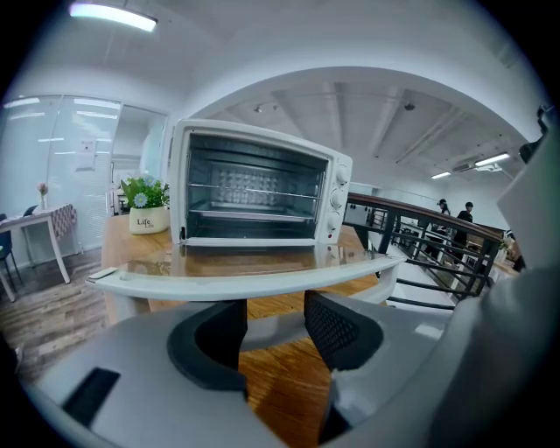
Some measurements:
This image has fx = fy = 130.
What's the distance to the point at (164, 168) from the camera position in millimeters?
The image puts the point at (164, 168) at a depth of 1983 millimetres.

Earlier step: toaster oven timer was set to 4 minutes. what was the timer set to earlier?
The timer was set to 4 minutes.

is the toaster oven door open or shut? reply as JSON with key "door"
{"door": "open"}

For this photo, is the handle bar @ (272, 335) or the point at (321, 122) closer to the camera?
Of the handle bar @ (272, 335) and the point at (321, 122), the camera is closer to the handle bar @ (272, 335).

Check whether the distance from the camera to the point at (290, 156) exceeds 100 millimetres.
yes

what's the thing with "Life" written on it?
It's a flower pot with a plant in it.

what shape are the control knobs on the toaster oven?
The knobs are round.

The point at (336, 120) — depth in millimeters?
Relative to the camera, the point at (336, 120) sits at a depth of 3076 millimetres.

